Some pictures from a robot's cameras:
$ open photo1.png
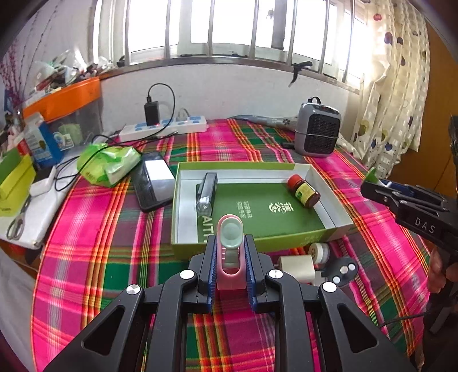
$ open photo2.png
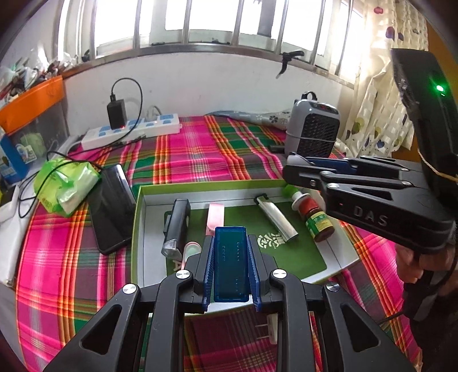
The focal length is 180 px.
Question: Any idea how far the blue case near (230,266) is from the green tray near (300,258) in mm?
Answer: 127 millimetres

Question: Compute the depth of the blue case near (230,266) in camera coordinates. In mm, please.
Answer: 102 millimetres

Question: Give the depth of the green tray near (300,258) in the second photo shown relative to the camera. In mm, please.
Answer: 190 millimetres

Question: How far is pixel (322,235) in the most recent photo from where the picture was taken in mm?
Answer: 194 millimetres

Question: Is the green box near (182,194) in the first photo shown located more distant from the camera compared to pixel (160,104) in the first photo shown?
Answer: No

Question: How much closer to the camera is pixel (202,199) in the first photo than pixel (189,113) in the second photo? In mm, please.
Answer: 251 millimetres

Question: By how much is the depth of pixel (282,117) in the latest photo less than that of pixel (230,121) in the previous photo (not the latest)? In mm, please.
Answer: 104 millimetres

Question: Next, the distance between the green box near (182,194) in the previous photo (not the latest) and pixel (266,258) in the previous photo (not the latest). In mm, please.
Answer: 191 millimetres

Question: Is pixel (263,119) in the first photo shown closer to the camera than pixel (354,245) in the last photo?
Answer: No

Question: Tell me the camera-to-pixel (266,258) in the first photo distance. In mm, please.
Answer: 91 millimetres

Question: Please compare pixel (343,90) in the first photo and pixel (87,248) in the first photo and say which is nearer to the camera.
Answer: Pixel (87,248) in the first photo

